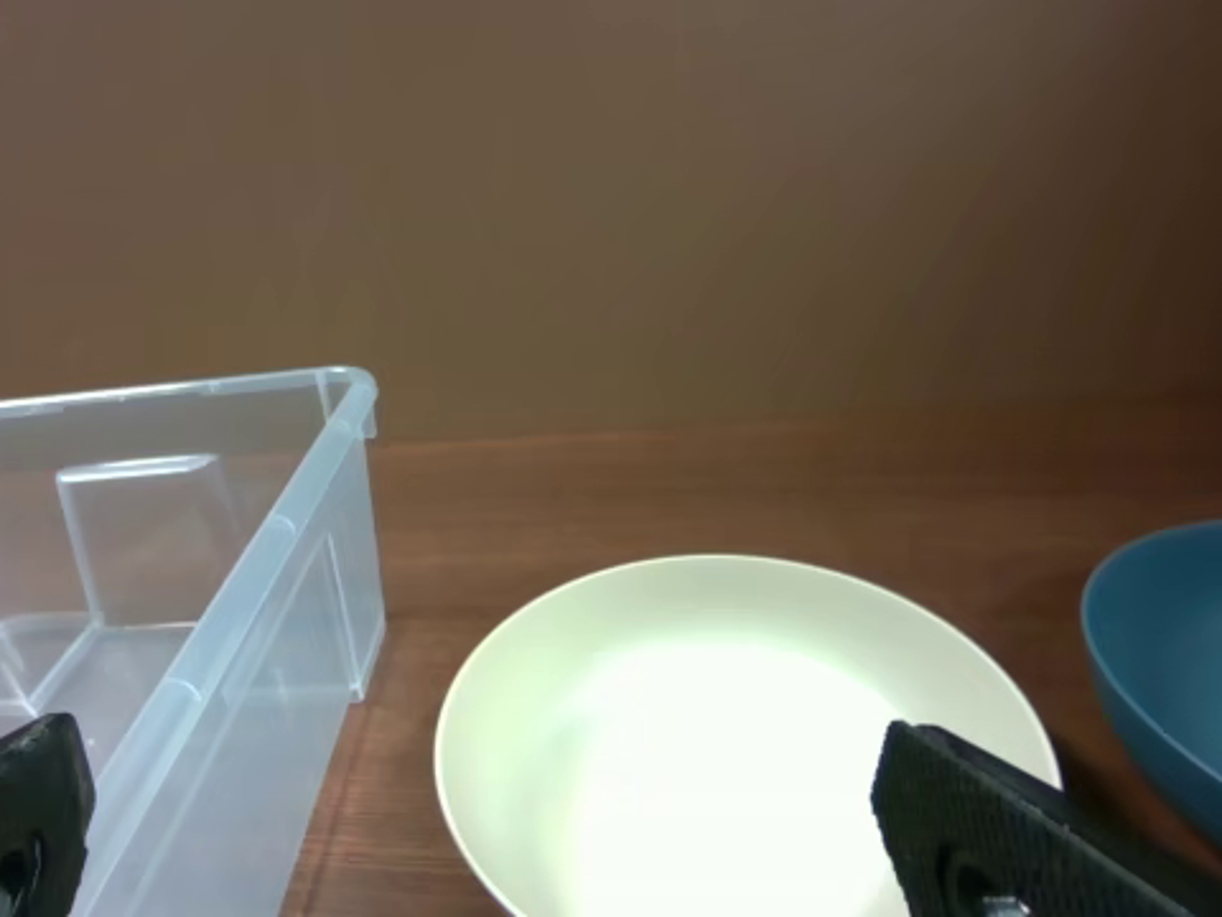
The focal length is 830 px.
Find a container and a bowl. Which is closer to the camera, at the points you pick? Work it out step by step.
Container: pixel (90, 556), depth: about 44.9 cm
Bowl: pixel (673, 704), depth: about 35.6 cm
Compare the depths: 35.6 < 44.9
Closer: bowl
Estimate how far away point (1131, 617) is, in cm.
32.3
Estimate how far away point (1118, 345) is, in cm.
55.5
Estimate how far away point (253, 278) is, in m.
0.608
